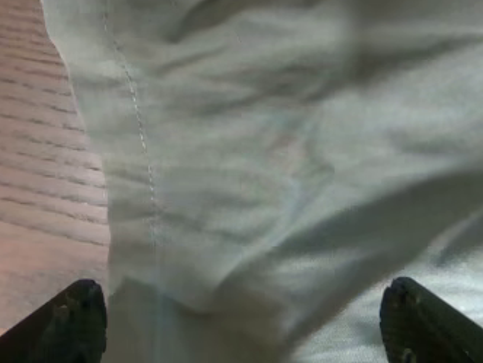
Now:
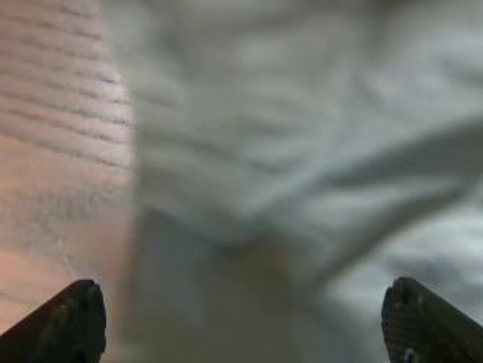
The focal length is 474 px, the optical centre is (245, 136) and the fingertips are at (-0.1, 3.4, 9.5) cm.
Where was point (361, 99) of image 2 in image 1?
[319, 168]
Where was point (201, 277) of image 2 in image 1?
[175, 341]
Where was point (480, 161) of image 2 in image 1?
[430, 221]
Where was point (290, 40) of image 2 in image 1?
[254, 117]
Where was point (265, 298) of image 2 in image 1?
[236, 361]
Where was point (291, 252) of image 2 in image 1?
[259, 316]
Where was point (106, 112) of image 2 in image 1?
[94, 197]
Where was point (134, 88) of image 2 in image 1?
[109, 166]
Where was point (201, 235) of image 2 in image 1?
[175, 302]
